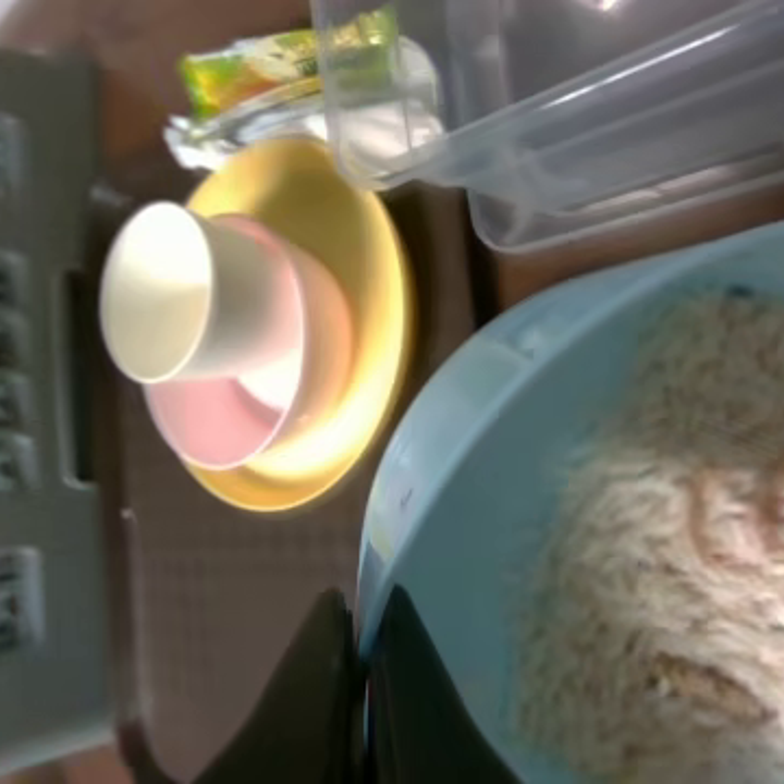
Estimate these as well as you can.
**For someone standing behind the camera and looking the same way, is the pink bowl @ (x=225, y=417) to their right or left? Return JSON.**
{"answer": "left"}

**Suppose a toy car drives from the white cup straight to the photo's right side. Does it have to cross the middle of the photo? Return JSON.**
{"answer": "yes"}

